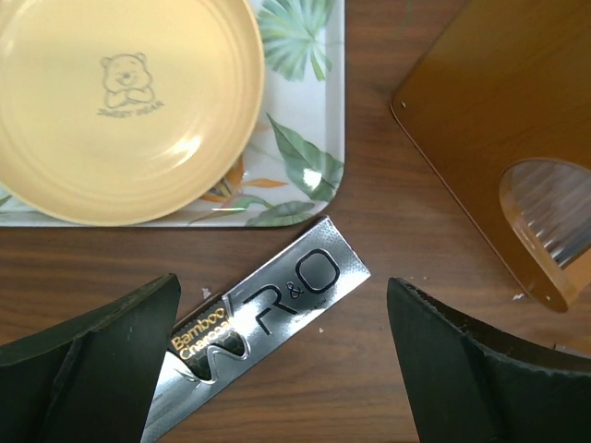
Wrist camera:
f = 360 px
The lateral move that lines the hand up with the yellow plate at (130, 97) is 0.109 meters left.
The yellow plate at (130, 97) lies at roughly 0.248 meters from the camera.
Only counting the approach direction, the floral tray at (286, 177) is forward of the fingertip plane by 0.117 meters.
